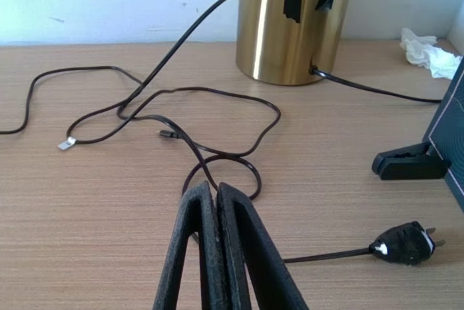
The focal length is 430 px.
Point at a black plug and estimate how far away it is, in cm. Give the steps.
Pixel: (405, 245)
Endpoints: (376, 257), (430, 235)
Size in the image = √((430 − 376)² + (257 − 235)²) = 58 px
True size ≈ 4.5 cm
Distance from the camera = focal length × true size ÷ size in the image = 430 × 4.5 ÷ 58 = 33.4 cm
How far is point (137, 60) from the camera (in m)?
0.53
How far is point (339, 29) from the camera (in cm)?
45.8
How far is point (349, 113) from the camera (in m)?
0.45
